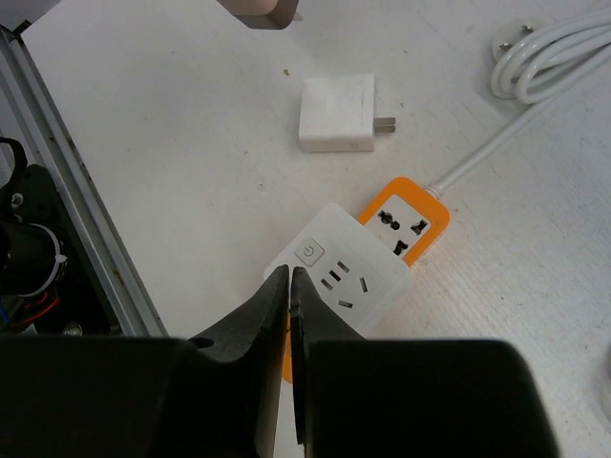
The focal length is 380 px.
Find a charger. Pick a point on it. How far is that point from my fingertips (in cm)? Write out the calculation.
Where the fingertips would meet: at (289, 276), depth ~ 14.9 cm
Charger: at (338, 121), depth ~ 27.6 cm
Forward = object depth - fingertip depth = 27.6 - 14.9 = 12.7 cm
Right of the fingertips ~ 3.0 cm
Down from the fingertips ~ -10.0 cm
Distance = sqrt(forward**2 + right**2 + down**2) = sqrt(12.7**2 + 3.0**2 + (-10.0)**2) = 16.4 cm
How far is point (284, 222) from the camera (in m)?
0.305
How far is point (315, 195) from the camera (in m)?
0.303
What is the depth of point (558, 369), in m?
0.242
